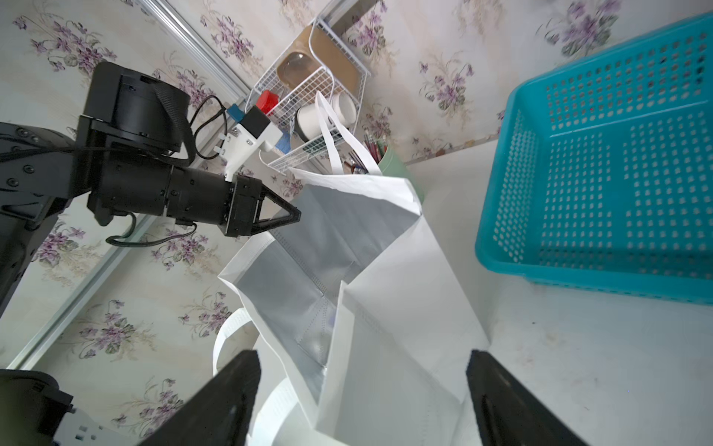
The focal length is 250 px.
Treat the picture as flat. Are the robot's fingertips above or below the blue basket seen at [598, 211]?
Below.
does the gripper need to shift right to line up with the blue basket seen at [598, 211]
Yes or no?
Yes.
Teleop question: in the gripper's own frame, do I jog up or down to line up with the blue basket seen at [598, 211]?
Down.
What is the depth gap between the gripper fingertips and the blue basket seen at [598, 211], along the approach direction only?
26.3 cm.
